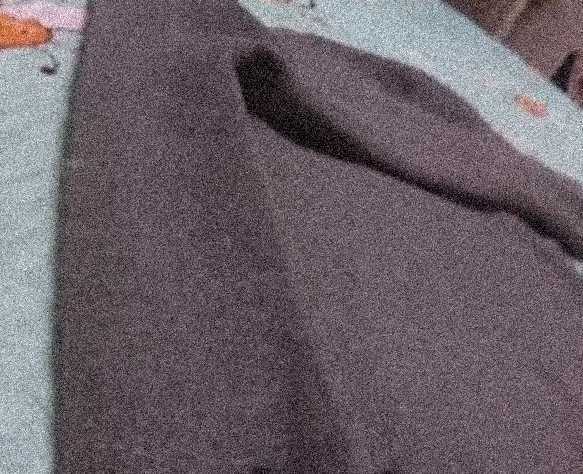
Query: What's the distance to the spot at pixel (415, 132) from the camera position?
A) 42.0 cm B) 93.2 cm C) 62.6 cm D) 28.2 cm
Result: A) 42.0 cm
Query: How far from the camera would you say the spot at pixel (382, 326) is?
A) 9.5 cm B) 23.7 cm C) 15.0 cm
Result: B) 23.7 cm
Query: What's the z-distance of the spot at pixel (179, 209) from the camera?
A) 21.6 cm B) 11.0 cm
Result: A) 21.6 cm
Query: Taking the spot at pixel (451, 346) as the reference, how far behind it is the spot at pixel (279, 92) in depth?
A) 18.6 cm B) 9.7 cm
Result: B) 9.7 cm
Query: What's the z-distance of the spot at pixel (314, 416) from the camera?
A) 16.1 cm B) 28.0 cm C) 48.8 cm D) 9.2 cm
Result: A) 16.1 cm
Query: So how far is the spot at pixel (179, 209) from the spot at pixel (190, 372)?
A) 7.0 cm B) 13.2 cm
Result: A) 7.0 cm
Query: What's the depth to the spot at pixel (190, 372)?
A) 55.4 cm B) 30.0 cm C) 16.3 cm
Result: C) 16.3 cm
